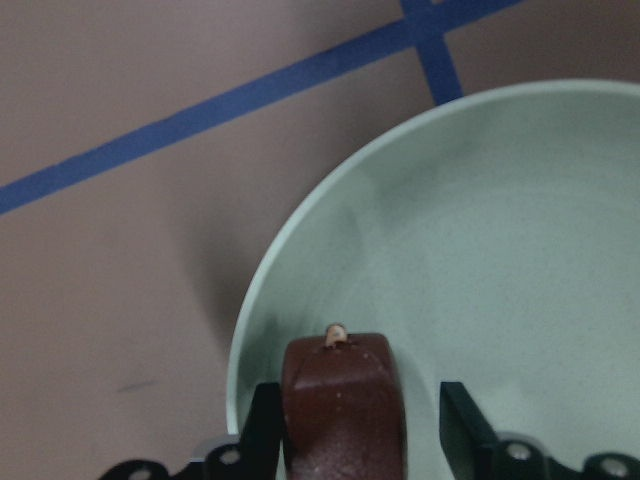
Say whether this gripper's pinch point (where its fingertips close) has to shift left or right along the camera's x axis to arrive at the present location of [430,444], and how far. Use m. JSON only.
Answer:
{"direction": "right", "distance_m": 0.026}

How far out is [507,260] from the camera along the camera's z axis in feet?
0.509

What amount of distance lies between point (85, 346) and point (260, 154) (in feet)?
0.332

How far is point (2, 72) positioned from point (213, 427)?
0.155 m

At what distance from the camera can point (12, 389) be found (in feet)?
0.604

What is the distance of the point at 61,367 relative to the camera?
181 mm

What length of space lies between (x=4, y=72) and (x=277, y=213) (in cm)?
11.6

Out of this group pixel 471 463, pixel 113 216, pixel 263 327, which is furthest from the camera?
pixel 113 216

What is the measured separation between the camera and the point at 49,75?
17.0cm

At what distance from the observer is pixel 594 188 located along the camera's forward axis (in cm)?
14.8

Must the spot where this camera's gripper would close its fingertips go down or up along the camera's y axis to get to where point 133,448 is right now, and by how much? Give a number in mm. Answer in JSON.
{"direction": "down", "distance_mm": 23}

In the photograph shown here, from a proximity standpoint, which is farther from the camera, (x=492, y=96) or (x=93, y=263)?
(x=93, y=263)

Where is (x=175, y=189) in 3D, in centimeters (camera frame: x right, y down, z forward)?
(-5.4, -1.8, 16.9)

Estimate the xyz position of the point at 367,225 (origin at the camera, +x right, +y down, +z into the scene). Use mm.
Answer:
(14, -5, 154)

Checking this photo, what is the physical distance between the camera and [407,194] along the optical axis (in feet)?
0.498

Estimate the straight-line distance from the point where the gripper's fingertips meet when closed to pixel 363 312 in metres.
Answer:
0.033

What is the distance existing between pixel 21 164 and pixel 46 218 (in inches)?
0.88

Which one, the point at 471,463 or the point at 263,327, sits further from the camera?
the point at 263,327

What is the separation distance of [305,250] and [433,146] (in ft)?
0.167

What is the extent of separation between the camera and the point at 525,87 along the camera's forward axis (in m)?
0.127

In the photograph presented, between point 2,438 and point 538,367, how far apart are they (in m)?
0.209

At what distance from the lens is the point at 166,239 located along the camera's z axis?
6.72 inches

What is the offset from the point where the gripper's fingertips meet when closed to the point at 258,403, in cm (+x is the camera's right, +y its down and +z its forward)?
(-3.2, -0.9, -2.2)

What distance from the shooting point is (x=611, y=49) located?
0.486 ft

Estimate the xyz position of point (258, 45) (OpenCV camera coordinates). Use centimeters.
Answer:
(-2.3, -6.7, 16.1)

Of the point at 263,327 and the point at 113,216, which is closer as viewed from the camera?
the point at 263,327

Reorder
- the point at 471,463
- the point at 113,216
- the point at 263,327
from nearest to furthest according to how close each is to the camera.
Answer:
1. the point at 471,463
2. the point at 263,327
3. the point at 113,216
